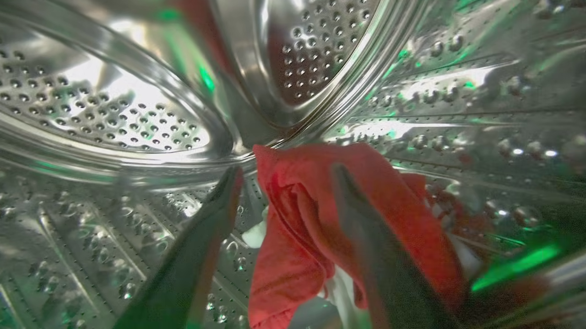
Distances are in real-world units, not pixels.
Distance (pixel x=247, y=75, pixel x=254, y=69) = 1.1 cm
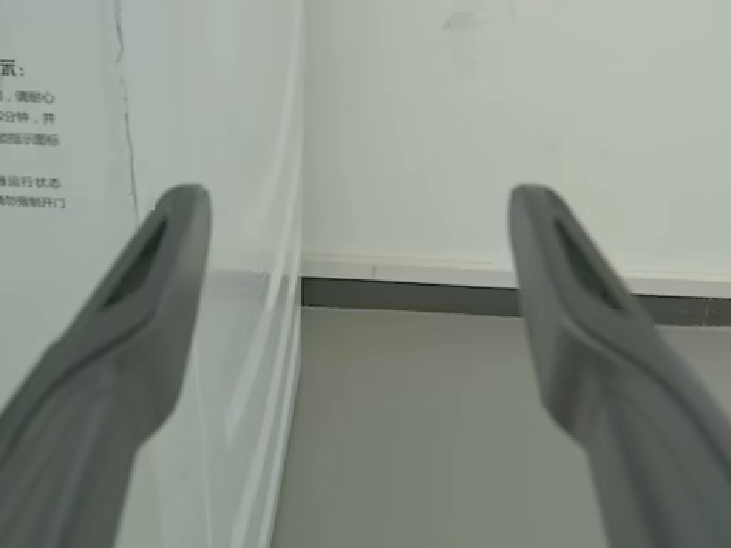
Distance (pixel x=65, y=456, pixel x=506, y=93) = 82.6 cm
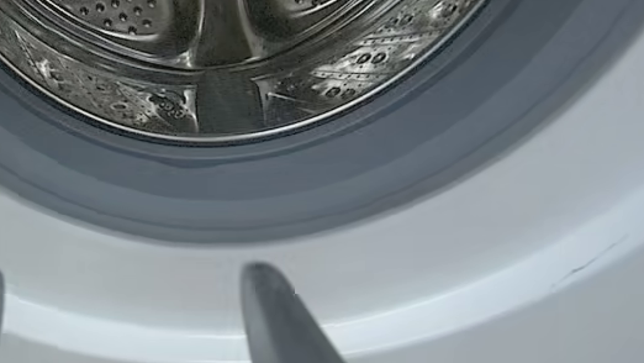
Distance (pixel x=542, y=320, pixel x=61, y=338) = 26.7 cm
